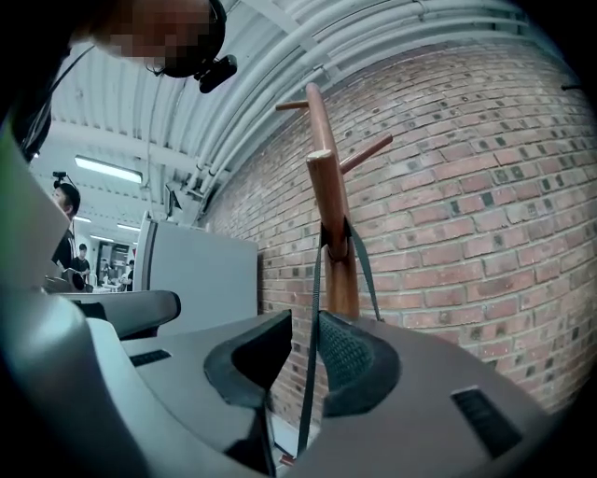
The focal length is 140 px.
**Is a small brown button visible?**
no

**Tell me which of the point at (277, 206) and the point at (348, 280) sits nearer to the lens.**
the point at (348, 280)

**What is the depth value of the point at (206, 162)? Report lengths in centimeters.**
135.7 cm

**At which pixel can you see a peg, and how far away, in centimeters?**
(336, 234), 10.8 cm

